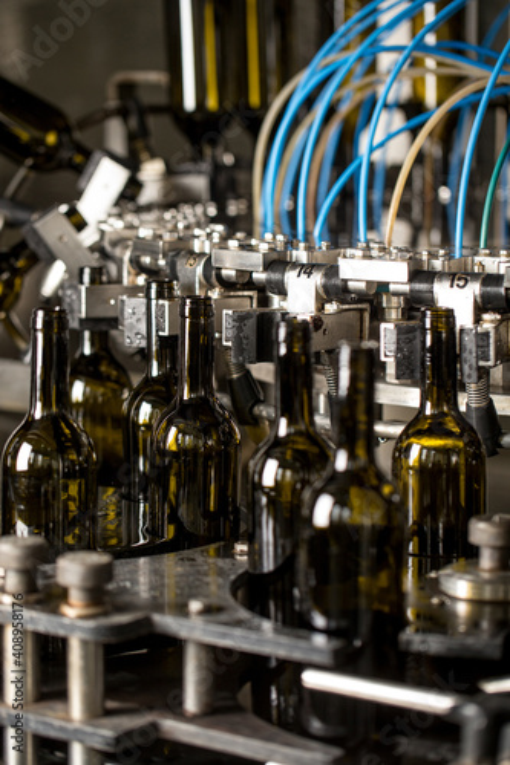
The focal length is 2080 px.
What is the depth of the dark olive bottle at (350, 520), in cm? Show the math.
Opposite edges: (350, 344), (350, 744)
Actual span ≈ 28.0 cm
Span in the image = 744 − 344 = 400 px
Distance from the camera = focal length × actual span ÷ span in the image = 2080 × 28.0 ÷ 400 = 145.6 cm
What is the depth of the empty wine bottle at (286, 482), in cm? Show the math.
Opposite edges: (309, 325), (252, 609)
Actual span ≈ 21.4 cm
Span in the image = √((309 − 252)² + (609 − 325)²) = 290 px
Distance from the camera = focal length × actual span ÷ span in the image = 2080 × 21.4 ÷ 290 = 153.5 cm
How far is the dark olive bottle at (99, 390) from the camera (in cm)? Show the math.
Opposite edges: (101, 265), (99, 547)
Actual span ≈ 27.2 cm
Span in the image = √((101 − 99)² + (547 − 265)²) = 282 px
Distance from the camera = focal length × actual span ÷ span in the image = 2080 × 27.2 ÷ 282 = 200.6 cm
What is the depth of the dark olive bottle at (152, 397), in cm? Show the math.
Opposite edges: (171, 281), (126, 544)
Actual span ≈ 23.4 cm
Span in the image = √((171 − 126)² + (544 − 281)²) = 267 px
Distance from the camera = focal length × actual span ÷ span in the image = 2080 × 23.4 ÷ 267 = 182.3 cm
